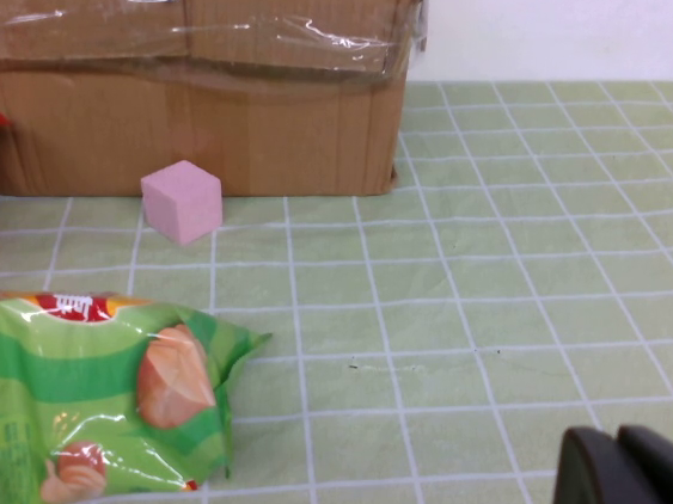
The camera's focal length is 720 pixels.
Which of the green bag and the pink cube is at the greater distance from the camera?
pink cube
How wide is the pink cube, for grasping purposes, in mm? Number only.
55
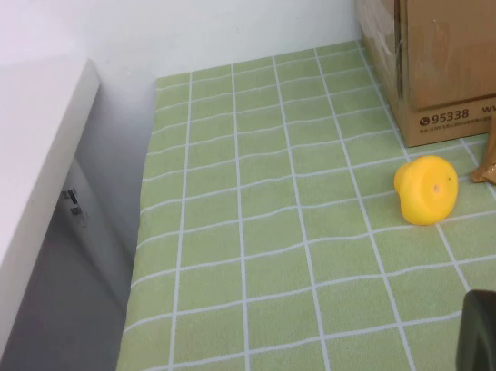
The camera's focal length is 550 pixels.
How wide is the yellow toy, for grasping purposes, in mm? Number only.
44
